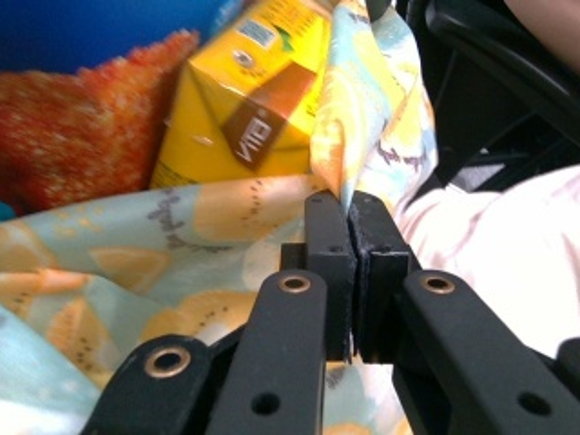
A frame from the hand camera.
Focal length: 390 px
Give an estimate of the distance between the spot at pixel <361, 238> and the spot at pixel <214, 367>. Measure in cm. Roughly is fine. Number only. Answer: 4
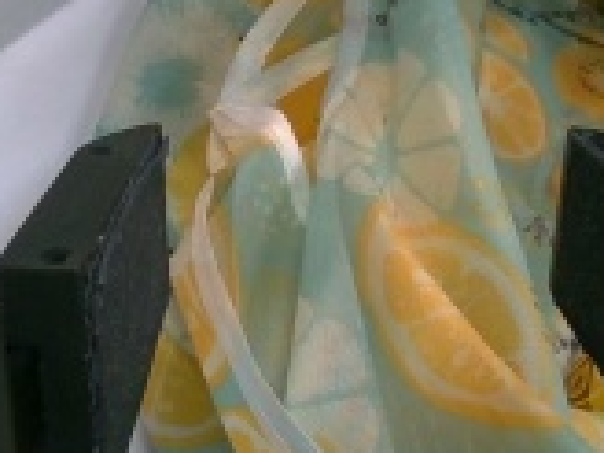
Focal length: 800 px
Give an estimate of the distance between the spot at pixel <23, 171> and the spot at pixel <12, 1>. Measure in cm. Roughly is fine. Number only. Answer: 5
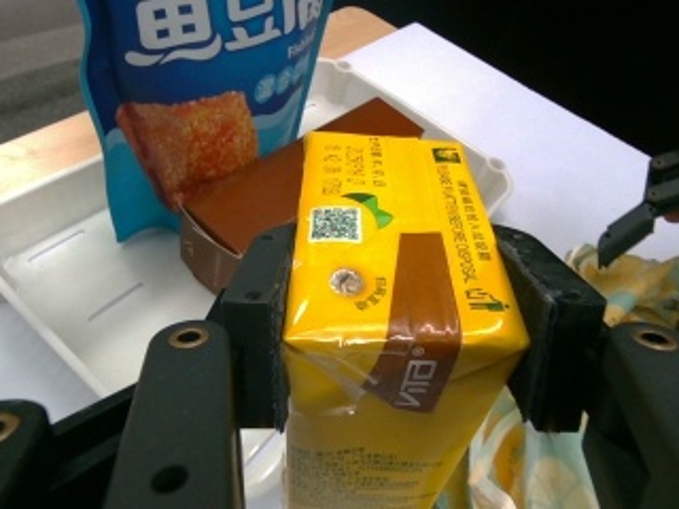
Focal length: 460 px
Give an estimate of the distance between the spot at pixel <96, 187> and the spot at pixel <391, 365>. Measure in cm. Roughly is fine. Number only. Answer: 27
